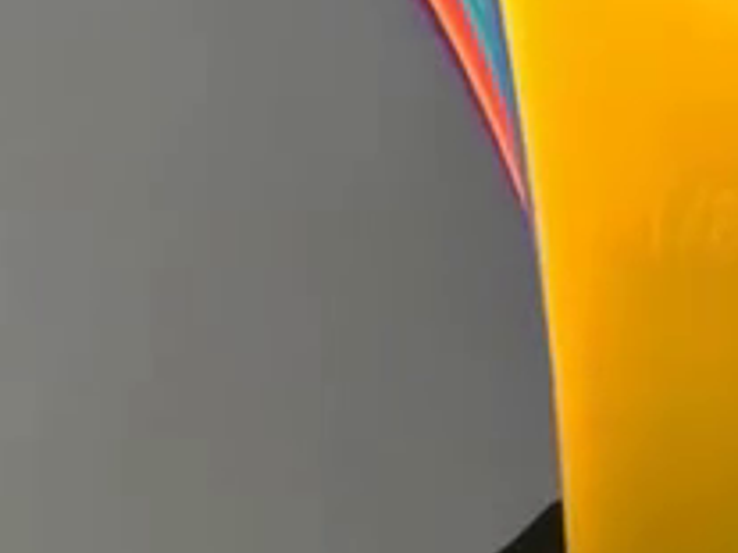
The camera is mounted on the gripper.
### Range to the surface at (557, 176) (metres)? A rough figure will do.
0.07 metres

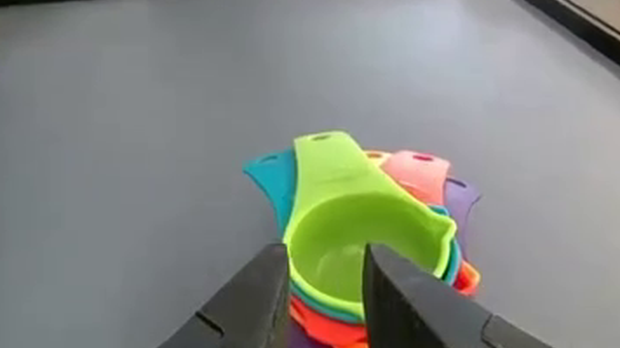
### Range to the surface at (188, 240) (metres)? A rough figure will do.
0.32 metres

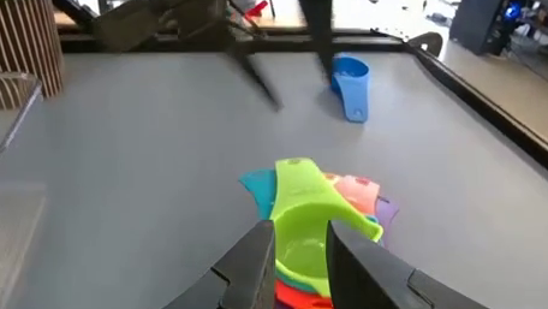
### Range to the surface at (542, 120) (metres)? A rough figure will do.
2.29 metres

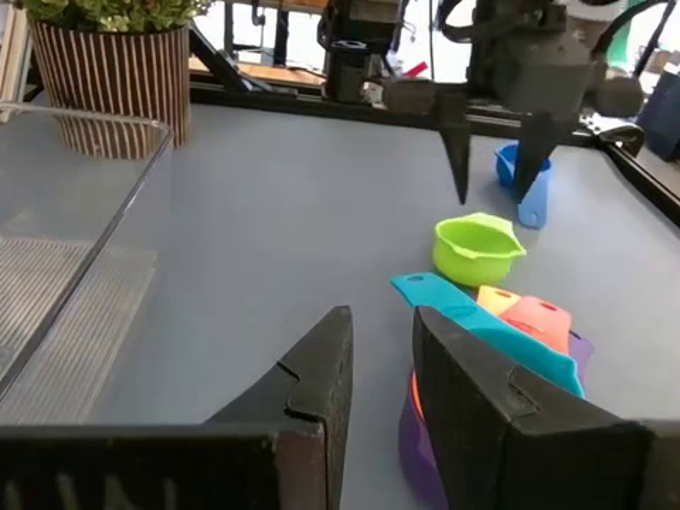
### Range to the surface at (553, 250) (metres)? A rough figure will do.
0.42 metres

